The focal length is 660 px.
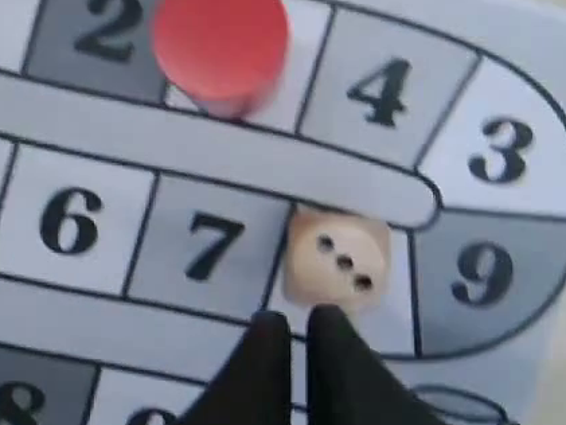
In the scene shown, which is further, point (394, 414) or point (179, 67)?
point (179, 67)

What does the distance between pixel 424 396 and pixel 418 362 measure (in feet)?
0.036

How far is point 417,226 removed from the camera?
21.4cm

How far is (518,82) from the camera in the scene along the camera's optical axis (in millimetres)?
213

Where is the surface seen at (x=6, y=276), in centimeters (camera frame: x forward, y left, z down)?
(21.1, 8.8, 2.0)

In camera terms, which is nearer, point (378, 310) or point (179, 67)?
point (179, 67)

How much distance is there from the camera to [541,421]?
0.717 ft

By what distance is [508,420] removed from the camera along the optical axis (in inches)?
8.59

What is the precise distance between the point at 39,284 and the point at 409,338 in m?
0.120

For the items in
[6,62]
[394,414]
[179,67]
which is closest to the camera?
[394,414]

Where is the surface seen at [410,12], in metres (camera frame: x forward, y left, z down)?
(0.211, -0.040, -0.063)

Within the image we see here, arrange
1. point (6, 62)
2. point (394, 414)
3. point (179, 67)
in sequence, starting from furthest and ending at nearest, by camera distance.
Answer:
point (6, 62) → point (179, 67) → point (394, 414)

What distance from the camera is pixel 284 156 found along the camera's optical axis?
0.694 ft

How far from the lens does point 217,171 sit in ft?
0.693

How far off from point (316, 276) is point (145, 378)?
0.071 metres

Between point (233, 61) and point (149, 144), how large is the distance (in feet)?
0.205

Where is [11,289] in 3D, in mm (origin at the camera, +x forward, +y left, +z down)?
(211, 86, 25)

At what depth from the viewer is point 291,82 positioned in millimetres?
210

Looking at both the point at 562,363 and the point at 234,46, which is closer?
the point at 234,46

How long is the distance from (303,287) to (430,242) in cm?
5.2

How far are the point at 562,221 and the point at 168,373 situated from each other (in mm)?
136

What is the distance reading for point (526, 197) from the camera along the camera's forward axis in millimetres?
215

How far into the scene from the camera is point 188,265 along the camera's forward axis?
0.212 metres
